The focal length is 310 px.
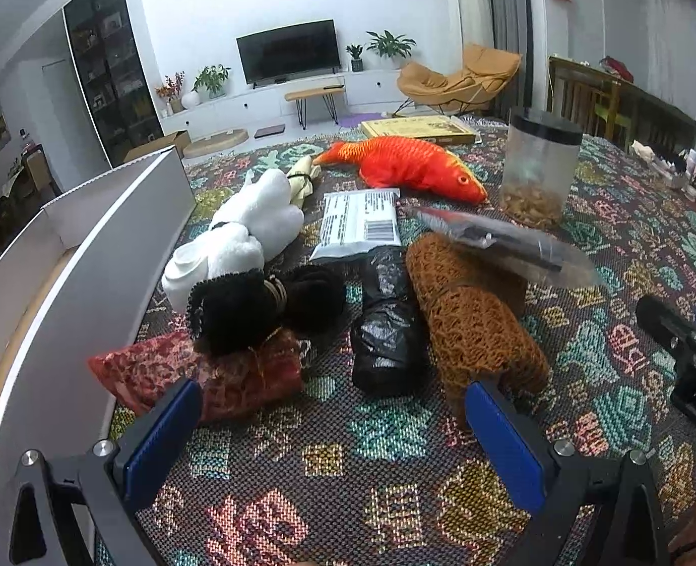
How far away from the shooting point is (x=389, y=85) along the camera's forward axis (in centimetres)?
239.5

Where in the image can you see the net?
(474,323)

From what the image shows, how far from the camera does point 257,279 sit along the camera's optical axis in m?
0.175

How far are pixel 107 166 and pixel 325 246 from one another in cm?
369.2

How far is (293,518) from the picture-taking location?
0.136 meters

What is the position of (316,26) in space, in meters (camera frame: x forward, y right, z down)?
(2.039, -0.241, -2.256)

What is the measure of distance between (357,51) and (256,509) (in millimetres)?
3051

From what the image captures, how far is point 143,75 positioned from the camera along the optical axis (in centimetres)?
196.2

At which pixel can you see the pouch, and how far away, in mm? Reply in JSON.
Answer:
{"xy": [504, 242], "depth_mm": 131}

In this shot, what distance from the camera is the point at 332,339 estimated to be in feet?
0.752

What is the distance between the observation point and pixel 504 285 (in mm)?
170

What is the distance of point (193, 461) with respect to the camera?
0.161 metres

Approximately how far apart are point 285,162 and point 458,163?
289 millimetres

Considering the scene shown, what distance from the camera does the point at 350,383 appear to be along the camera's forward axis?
0.202 meters

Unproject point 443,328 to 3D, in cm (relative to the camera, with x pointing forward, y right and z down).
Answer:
(15.1, 4.8, 2.2)

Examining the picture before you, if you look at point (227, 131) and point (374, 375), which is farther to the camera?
point (227, 131)

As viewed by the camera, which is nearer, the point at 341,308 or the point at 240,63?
the point at 341,308

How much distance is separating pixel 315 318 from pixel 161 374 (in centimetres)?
11.0

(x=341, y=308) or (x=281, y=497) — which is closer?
(x=281, y=497)
